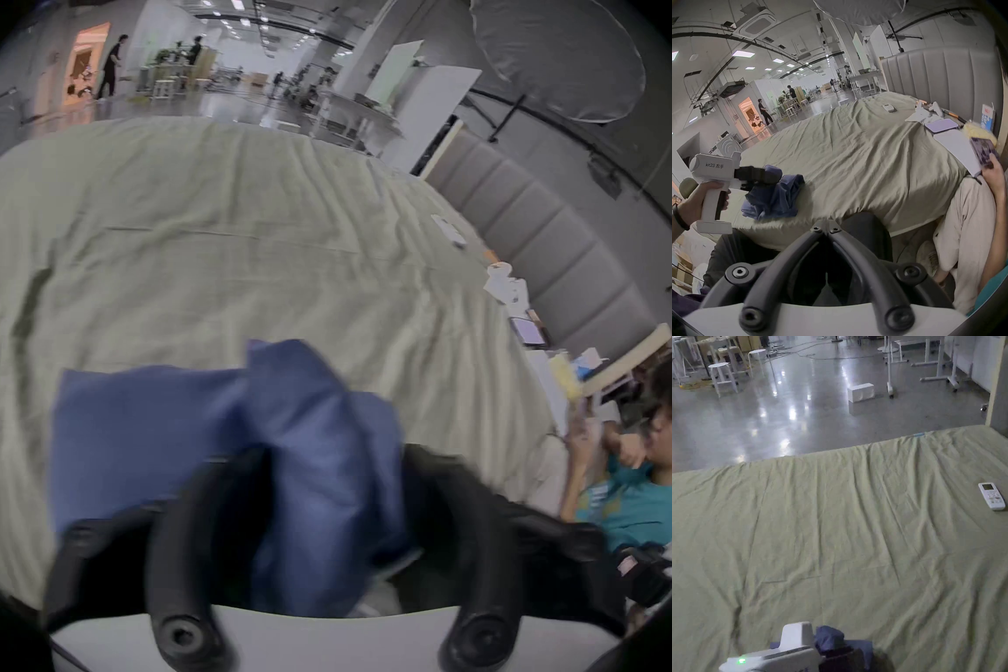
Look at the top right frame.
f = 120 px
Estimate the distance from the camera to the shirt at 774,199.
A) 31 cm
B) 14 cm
A
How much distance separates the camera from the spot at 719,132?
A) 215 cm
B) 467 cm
B
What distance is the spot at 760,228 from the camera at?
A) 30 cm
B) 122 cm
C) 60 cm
A
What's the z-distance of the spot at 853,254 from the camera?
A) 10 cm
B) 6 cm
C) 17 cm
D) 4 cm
B
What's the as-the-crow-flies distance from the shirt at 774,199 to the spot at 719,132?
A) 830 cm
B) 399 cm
A
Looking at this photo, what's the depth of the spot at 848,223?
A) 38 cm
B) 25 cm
B
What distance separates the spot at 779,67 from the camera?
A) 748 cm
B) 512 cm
B
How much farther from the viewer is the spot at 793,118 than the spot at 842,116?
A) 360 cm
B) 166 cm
A
